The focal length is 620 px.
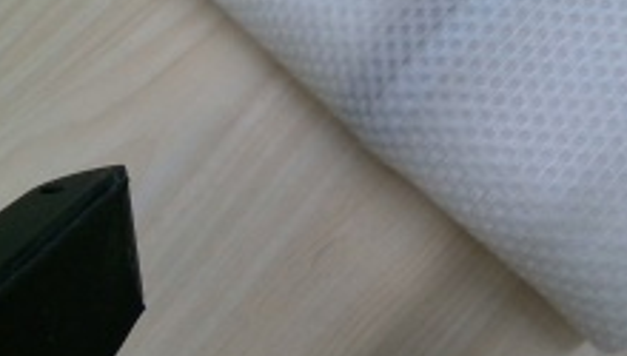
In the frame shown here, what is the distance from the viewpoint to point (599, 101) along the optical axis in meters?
0.14

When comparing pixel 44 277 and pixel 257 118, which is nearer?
pixel 44 277

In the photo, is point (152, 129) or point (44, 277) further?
point (152, 129)

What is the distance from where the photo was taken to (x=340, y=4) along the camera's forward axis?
0.535 feet

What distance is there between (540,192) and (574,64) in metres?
0.03

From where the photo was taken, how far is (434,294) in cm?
16.3

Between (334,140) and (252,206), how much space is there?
3.0cm

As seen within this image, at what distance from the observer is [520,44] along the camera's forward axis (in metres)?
0.15

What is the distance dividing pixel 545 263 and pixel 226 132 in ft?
0.31

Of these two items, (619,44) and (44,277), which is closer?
(44,277)

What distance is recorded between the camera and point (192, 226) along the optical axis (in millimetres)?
176

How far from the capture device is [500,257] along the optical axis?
0.505ft

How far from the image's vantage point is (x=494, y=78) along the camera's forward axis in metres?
0.15

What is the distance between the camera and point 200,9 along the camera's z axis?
0.20 metres

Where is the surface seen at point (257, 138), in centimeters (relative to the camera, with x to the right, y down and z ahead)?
(-1.5, -1.1, 18.1)

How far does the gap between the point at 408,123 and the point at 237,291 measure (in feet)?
0.21

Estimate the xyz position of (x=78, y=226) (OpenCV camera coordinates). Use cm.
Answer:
(-2.9, 0.6, 8.1)

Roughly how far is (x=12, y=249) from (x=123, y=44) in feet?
0.43

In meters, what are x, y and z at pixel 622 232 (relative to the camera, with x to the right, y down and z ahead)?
(0.074, 0.013, 0.139)

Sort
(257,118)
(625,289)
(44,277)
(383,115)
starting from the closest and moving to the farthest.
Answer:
(44,277), (625,289), (383,115), (257,118)

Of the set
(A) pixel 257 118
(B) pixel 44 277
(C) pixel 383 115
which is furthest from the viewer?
(A) pixel 257 118

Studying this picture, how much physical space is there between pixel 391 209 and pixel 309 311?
0.117 ft

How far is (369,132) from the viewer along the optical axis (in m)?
0.17
